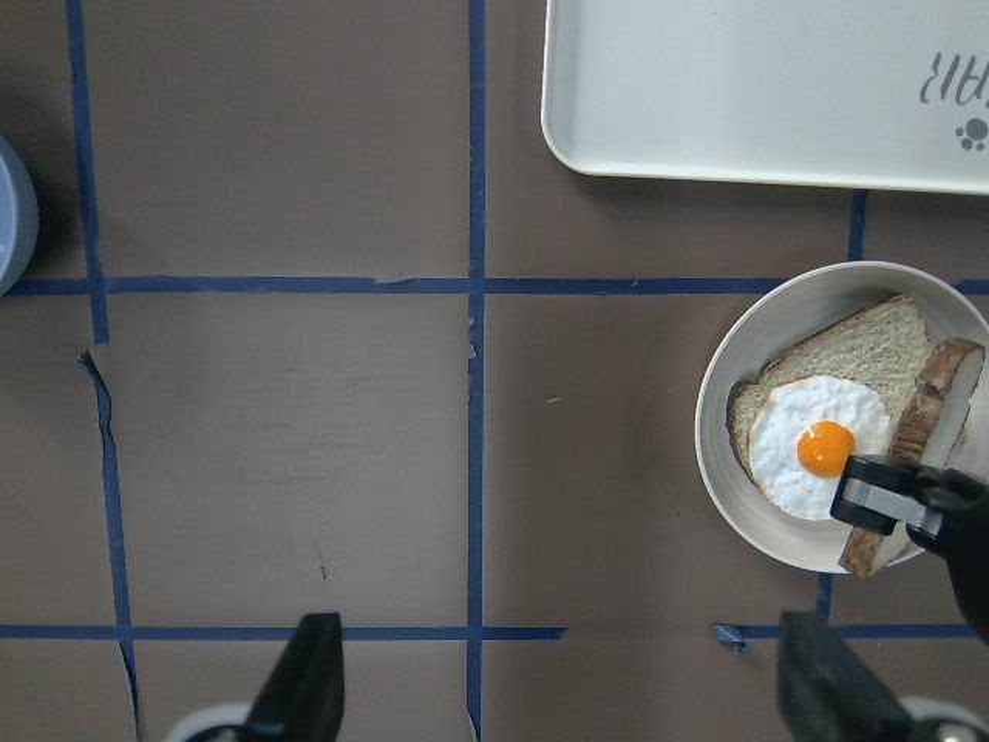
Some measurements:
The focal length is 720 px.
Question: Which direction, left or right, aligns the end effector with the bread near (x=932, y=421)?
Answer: right

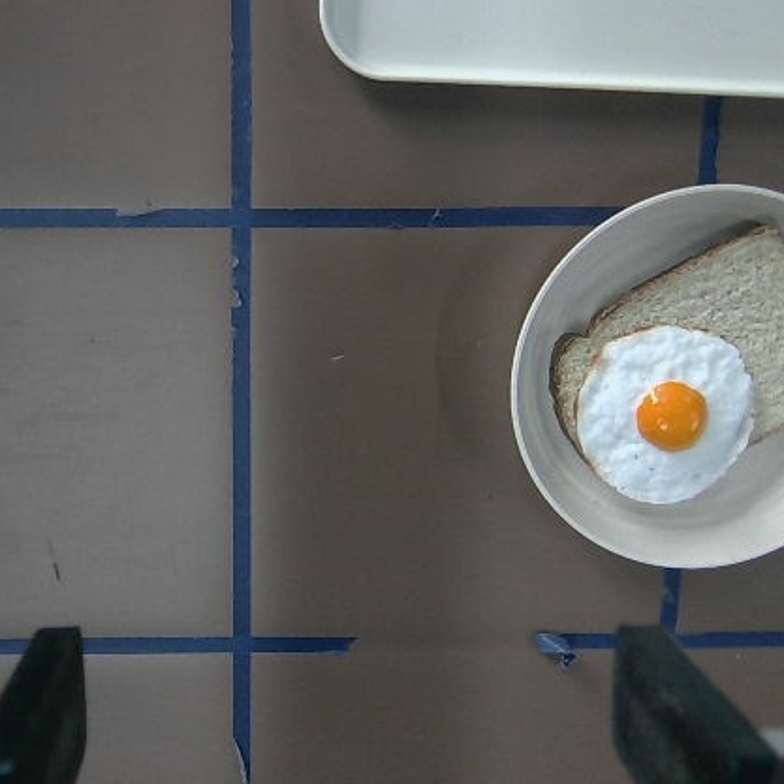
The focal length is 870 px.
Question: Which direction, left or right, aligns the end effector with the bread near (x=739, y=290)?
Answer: right

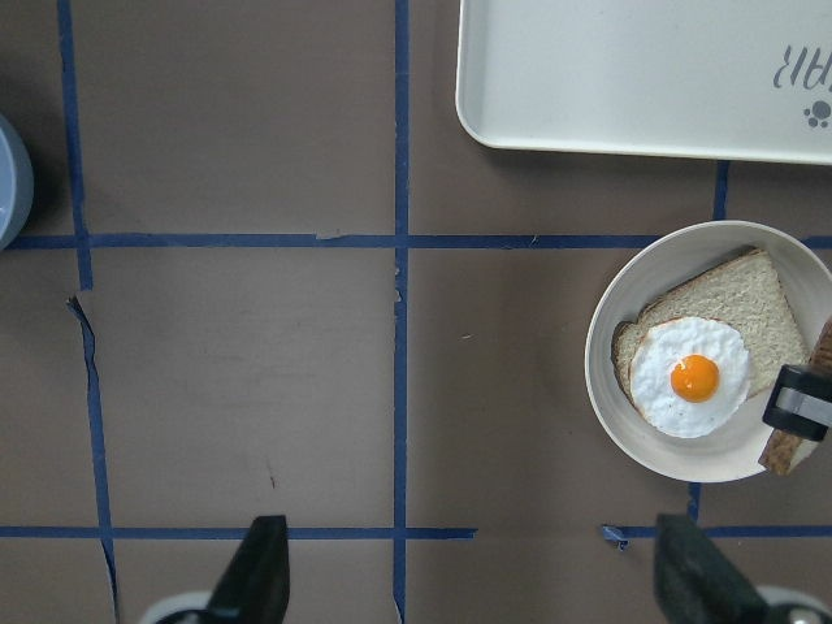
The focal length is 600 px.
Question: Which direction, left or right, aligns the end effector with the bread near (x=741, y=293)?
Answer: right

